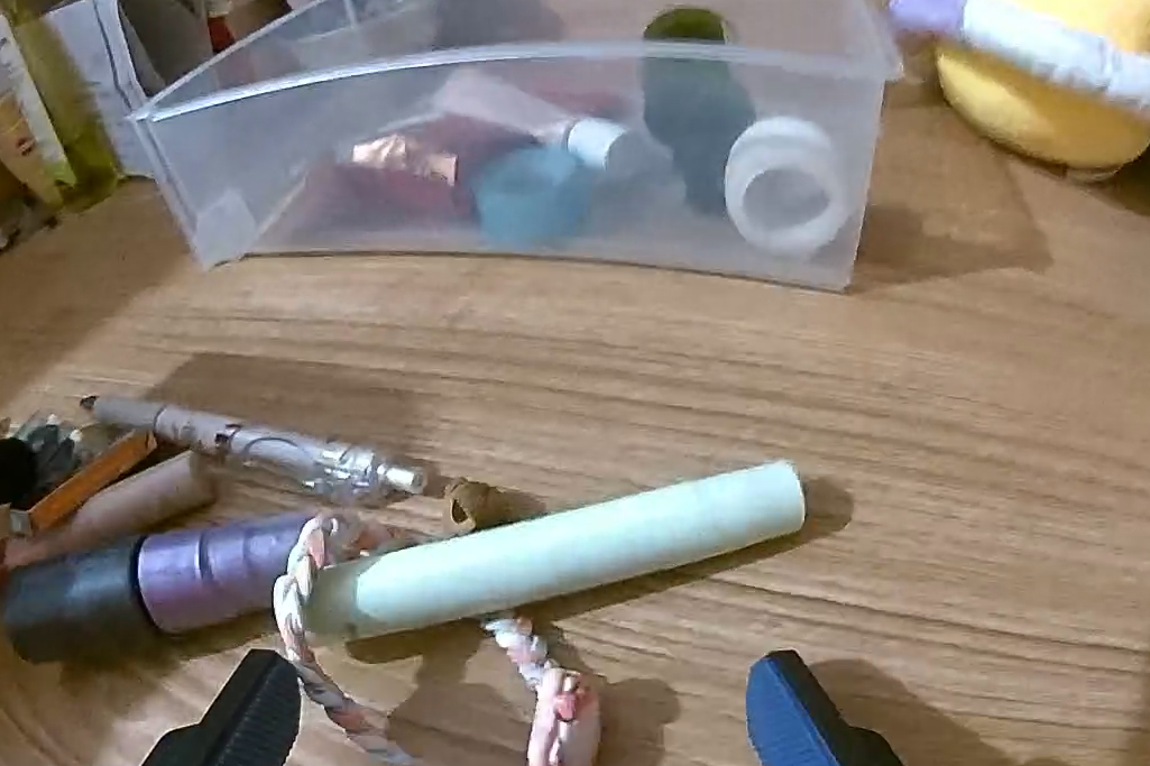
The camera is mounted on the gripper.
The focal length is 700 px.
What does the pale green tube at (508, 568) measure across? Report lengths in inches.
0.6
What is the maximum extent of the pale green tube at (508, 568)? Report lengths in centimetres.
10.1
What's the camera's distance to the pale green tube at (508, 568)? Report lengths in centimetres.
13.1
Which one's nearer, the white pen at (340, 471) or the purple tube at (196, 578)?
purple tube
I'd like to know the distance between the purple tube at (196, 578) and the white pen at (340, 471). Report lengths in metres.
0.045
